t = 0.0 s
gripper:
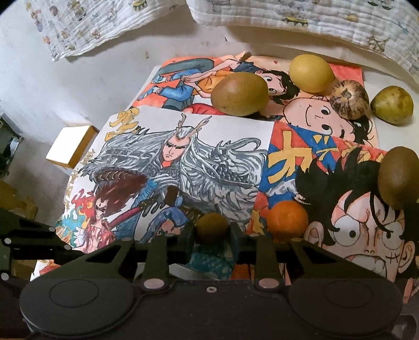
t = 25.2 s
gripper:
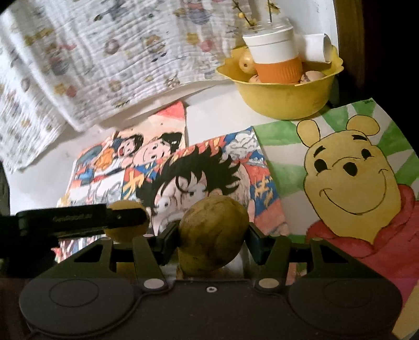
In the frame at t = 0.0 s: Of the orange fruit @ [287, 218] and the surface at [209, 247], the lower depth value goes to the orange fruit @ [287, 218].
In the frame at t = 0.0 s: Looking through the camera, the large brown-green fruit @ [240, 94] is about 0.195 m away.
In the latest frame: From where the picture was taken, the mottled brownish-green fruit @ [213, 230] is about 0.116 m away.
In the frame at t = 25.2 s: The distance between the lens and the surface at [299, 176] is 0.244 m.
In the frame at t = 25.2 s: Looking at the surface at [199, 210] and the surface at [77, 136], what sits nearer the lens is the surface at [199, 210].
